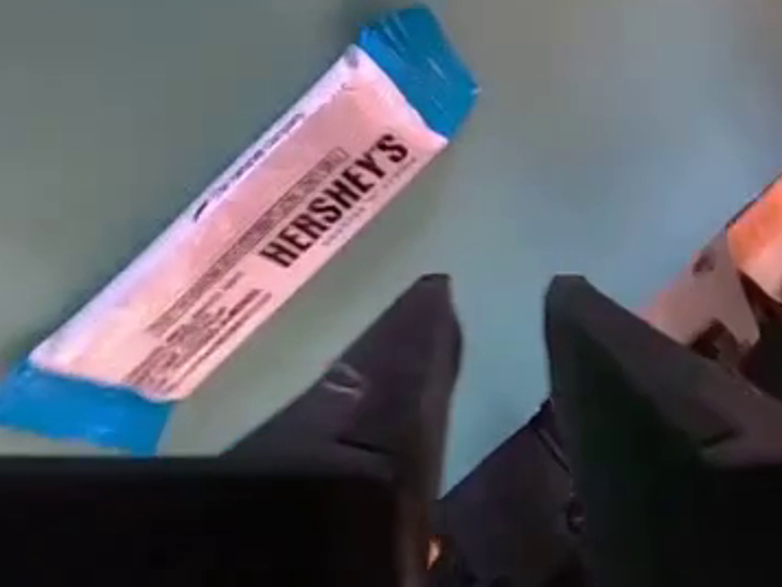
The estimated length of the white-and-blue bar is 0.093 m.
